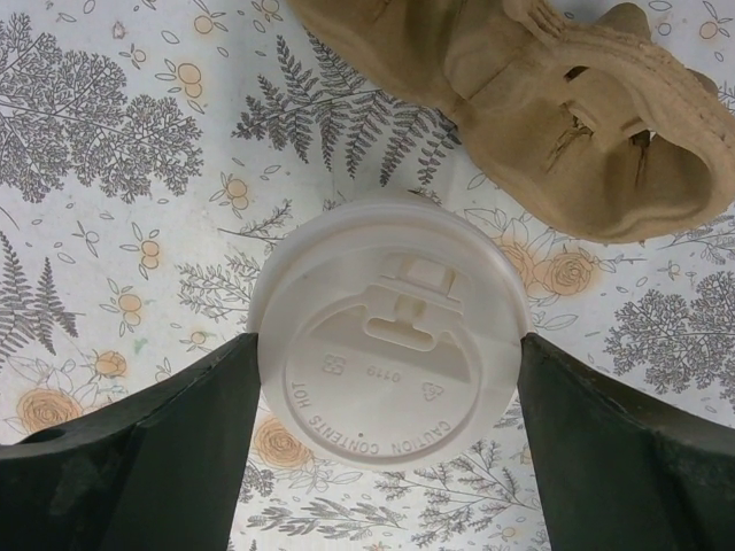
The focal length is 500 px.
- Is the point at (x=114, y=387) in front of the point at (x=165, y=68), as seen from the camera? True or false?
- false
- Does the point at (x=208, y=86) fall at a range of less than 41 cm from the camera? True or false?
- true
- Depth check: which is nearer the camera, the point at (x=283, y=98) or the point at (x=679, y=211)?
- the point at (x=679, y=211)
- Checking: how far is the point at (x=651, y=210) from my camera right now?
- 21.3 cm
